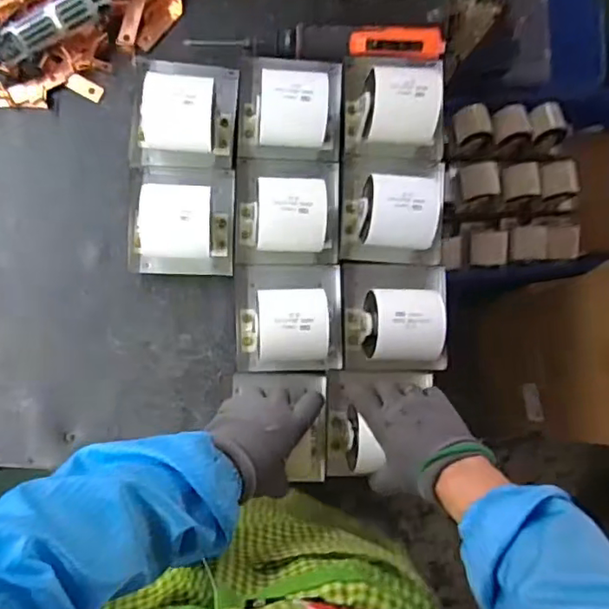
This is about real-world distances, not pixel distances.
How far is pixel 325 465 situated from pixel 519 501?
9.34 inches

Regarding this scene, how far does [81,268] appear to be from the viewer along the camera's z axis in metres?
0.657

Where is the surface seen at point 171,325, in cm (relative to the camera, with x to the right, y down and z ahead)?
(-15.8, 2.6, 66.1)

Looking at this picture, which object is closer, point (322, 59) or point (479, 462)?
point (479, 462)

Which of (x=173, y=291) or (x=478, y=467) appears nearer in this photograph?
(x=478, y=467)

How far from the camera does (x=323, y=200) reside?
600 mm

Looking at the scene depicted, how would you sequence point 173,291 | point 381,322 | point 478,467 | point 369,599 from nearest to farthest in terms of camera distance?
point 369,599 < point 478,467 < point 381,322 < point 173,291

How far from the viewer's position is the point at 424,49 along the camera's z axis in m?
0.702

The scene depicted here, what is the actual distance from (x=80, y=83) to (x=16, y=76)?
0.233 feet

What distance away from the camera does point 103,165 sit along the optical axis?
687mm

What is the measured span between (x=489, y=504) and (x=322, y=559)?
5.79 inches

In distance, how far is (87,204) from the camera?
2.213ft

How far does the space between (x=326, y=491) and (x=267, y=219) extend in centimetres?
83.3

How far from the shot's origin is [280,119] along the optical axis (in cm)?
61.8

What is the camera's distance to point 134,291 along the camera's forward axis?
0.660m

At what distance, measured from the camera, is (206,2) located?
722 mm

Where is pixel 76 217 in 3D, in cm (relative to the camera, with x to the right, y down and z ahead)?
(-27.2, -10.3, 66.9)

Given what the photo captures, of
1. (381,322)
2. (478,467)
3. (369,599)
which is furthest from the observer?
(381,322)

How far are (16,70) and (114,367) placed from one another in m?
0.364

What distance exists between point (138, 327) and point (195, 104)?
0.254 meters

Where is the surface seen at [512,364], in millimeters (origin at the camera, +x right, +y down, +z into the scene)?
(496, 147, 1383)

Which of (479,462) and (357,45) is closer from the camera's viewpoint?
(479,462)

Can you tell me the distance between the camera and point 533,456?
1.440 m
